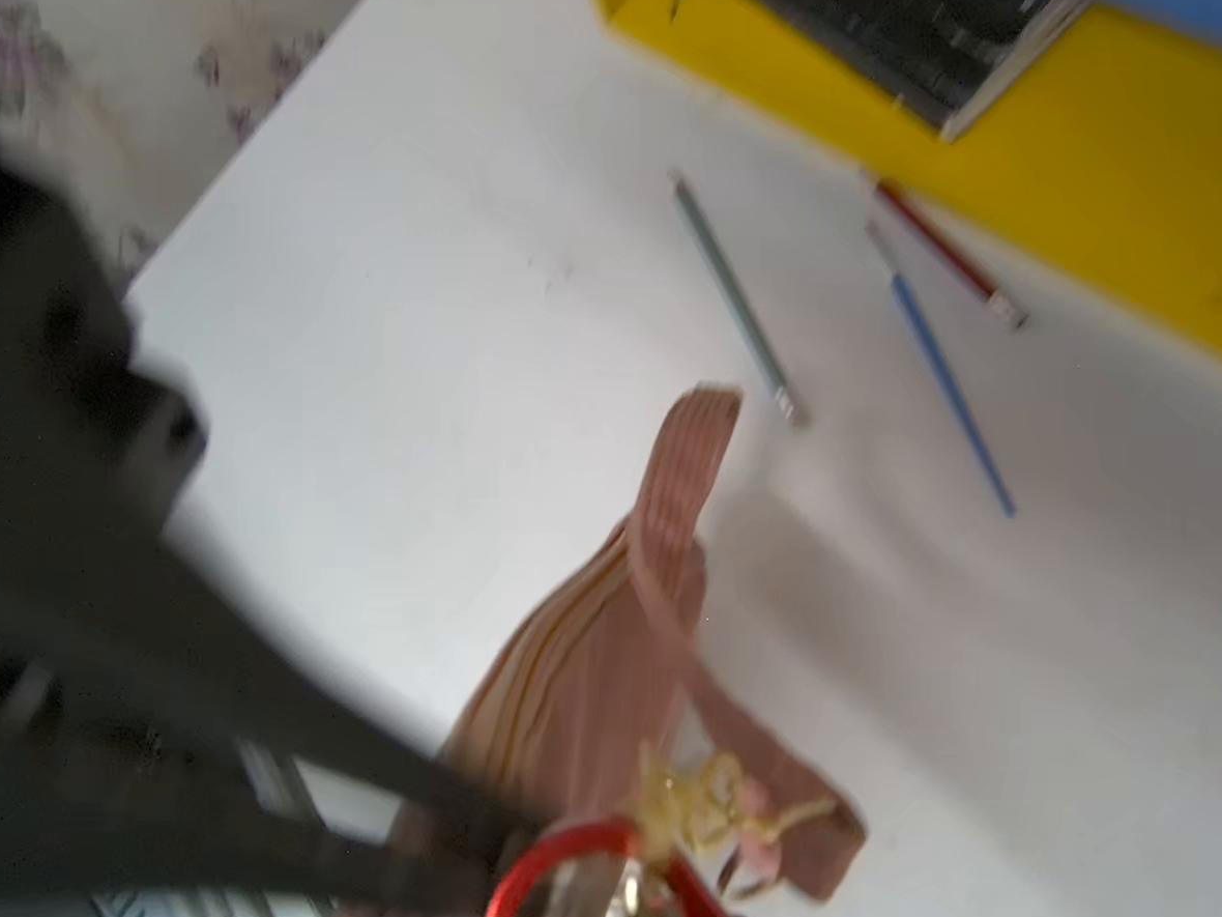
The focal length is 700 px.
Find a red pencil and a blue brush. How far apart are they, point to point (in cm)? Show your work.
Red pencil: pixel (960, 263), depth: about 34.5 cm
Blue brush: pixel (905, 293), depth: about 35.3 cm
Gap in the image plane: about 2.7 cm
Depth gap = 35.3 - 34.5 = 0.8 cm
Total distance = sqrt(gap in the image plane^2 + depth gap^2) = sqrt(2.7^2 + 0.8^2) = 2.8 cm
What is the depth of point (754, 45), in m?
0.397
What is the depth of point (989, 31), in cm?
33.7
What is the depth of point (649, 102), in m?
0.423
